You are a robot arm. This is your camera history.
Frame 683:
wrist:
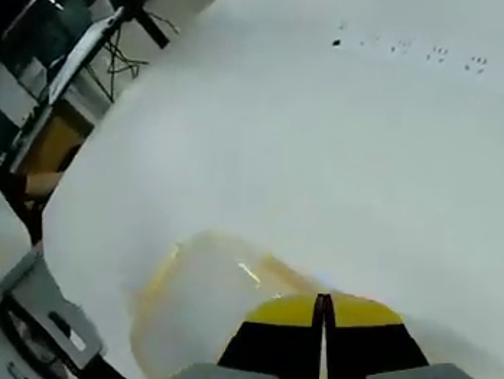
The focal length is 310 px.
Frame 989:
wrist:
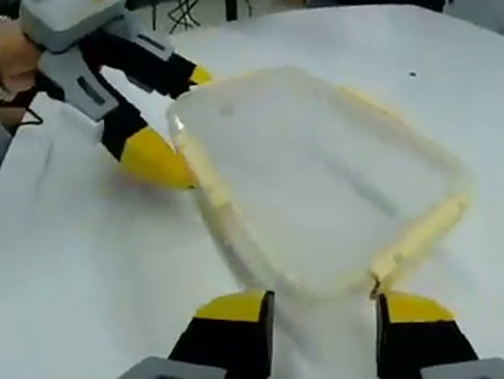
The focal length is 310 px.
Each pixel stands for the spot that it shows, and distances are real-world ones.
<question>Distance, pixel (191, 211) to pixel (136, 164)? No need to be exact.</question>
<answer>around 0.06 m</answer>
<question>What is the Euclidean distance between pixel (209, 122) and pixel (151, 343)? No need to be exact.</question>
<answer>around 0.16 m</answer>
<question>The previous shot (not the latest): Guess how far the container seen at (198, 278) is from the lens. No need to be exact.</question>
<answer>around 0.27 m</answer>
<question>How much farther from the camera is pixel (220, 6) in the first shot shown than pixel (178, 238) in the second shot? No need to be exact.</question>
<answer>0.43 m</answer>
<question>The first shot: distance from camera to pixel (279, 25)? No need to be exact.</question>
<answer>around 0.43 m</answer>
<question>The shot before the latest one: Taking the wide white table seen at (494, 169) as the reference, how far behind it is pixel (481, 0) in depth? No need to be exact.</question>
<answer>around 0.07 m</answer>
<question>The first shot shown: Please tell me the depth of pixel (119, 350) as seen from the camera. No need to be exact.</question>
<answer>around 0.29 m</answer>
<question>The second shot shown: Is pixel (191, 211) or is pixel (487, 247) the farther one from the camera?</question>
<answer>pixel (191, 211)</answer>
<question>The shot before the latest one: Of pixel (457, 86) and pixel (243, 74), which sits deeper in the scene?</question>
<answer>pixel (243, 74)</answer>
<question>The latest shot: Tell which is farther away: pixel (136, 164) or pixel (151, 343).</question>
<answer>pixel (136, 164)</answer>
